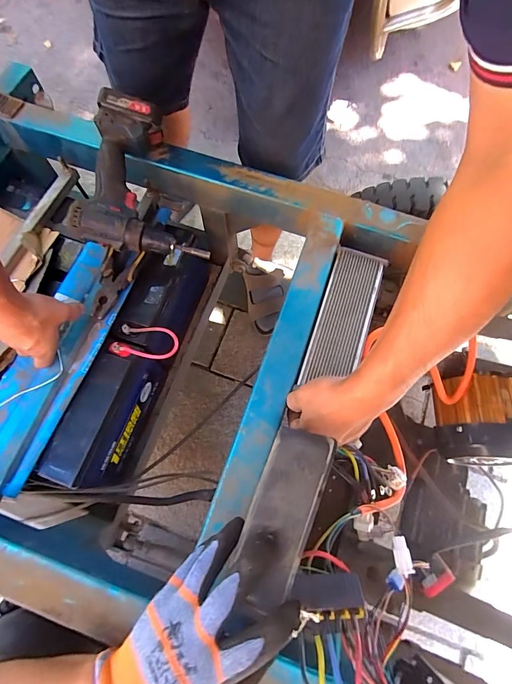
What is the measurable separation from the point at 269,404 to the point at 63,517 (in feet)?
1.370

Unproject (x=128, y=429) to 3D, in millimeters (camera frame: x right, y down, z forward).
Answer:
(-222, 152, 599)

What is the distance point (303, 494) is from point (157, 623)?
0.522 ft

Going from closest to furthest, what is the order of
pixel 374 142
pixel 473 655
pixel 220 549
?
pixel 220 549 < pixel 473 655 < pixel 374 142

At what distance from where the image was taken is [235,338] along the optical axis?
39.86 inches

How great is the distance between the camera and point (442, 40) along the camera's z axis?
4.425 ft

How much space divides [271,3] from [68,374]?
576mm

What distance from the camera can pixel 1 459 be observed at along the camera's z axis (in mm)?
475

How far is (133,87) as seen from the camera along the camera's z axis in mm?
613

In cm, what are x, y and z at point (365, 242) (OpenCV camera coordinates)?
(17.7, -15.9, 55.7)

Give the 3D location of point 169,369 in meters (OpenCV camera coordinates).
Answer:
(-0.177, 0.056, 0.711)

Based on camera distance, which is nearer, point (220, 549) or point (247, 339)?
point (220, 549)

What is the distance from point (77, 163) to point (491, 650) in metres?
1.367

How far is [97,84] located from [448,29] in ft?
4.605

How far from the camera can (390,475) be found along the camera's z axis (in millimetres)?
484

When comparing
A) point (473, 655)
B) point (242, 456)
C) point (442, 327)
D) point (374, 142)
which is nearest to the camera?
point (442, 327)

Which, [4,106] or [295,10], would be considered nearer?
[295,10]

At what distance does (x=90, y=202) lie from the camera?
51.8 cm

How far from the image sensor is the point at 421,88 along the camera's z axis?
133.3cm

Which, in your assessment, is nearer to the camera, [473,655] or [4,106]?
[4,106]

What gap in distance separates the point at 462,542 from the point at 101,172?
0.825 meters

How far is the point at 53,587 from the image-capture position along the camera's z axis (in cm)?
37.5

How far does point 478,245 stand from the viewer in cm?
23.3
